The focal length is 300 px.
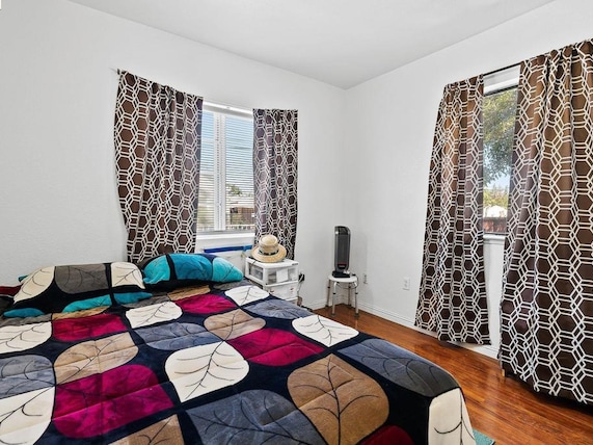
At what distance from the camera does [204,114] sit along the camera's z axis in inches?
114

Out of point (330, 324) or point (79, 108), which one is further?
point (79, 108)

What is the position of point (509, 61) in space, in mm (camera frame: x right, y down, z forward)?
(1664, -1254, 2395)

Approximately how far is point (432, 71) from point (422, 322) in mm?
2414

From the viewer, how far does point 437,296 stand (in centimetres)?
280

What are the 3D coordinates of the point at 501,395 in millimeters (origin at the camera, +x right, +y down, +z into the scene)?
(1377, 1166, 2060)

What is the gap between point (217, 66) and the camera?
2.86 metres

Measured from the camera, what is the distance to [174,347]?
1303mm

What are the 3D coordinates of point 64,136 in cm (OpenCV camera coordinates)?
(-168, -62, 216)

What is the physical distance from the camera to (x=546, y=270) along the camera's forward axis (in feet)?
6.85

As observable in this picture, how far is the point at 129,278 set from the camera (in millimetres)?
1956

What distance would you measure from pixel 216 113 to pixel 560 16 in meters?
2.76

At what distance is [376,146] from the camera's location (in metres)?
3.46

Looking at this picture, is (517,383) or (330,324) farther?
(517,383)

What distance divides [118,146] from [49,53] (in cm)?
72

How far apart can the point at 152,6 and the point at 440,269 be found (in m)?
3.17

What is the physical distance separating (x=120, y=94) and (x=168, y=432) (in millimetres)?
2409

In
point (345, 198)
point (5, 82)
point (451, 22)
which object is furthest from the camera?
point (345, 198)

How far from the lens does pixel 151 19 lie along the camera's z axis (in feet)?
7.80

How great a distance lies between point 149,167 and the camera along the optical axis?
2.46 meters

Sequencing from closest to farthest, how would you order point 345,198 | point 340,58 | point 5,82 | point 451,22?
1. point 5,82
2. point 451,22
3. point 340,58
4. point 345,198

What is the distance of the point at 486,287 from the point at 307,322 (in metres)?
1.80

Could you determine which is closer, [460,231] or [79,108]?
[79,108]
